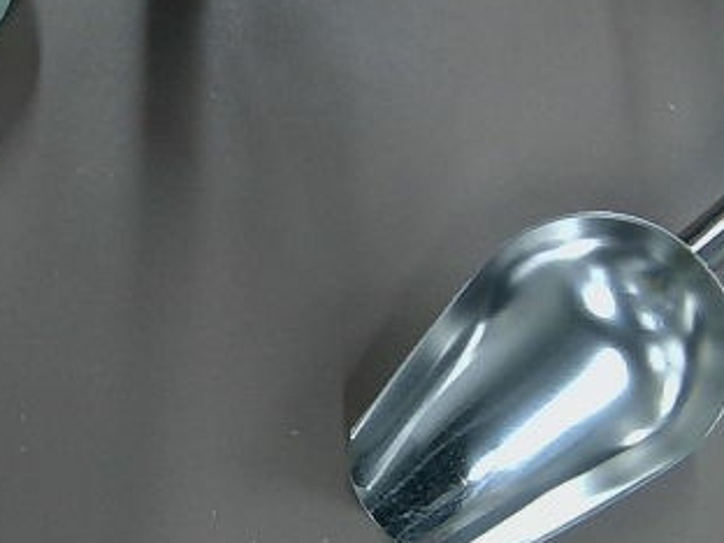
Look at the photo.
Input: What depth would a depth sensor at the camera report for the metal scoop seen at (551, 388), in meters? Reply in plain English.
Output: The depth is 0.41 m.
Input: Compute the depth of point (249, 221) in camera coordinates. I need it in meters. Reply in plain English.
Output: I'd say 0.43 m.
Input: Compare the depth of point (688, 24) and point (632, 353). Which is farther? Reply in plain English.
Output: Point (688, 24), by depth.
Input: how far point (548, 10) from the metal scoop seen at (551, 388)
I need it in meters. Reply in plain English.
Output: I'd say 0.16 m.
Input: For this image, determine the depth of point (10, 307). I need it in meters. Reply in plain English.
Output: Estimated at 0.41 m.
Input: How far off is point (657, 219) from whoever took this picture, in meters? Reply in plain English.
Output: Close to 0.45 m.
